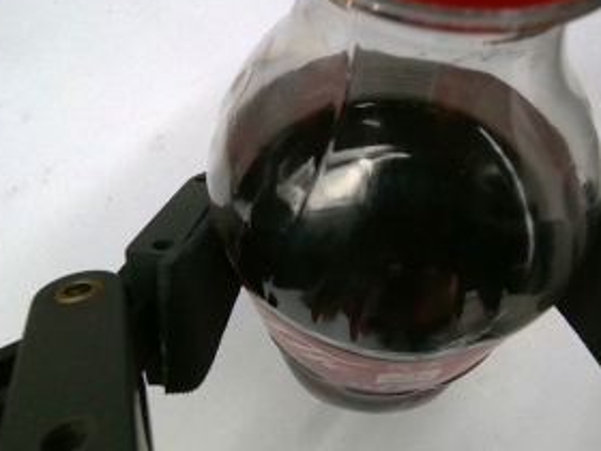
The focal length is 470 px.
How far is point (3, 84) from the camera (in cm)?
28.0
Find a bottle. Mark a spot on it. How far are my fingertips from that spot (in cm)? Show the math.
Where the fingertips would meet: at (394, 224), depth ≈ 11.4 cm
Bottle: at (406, 166), depth ≈ 6.6 cm
Ahead = object depth − fingertip depth = 6.6 − 11.4 = -4.8 cm
Right of the fingertips ≈ -0.2 cm
Down from the fingertips ≈ -1.1 cm
Total distance = √(ahead² + right² + down²) = √((-4.8)² + (-0.2)² + (-1.1)²) = 4.9 cm
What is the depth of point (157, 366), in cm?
7.9
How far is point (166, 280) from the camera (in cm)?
7.4
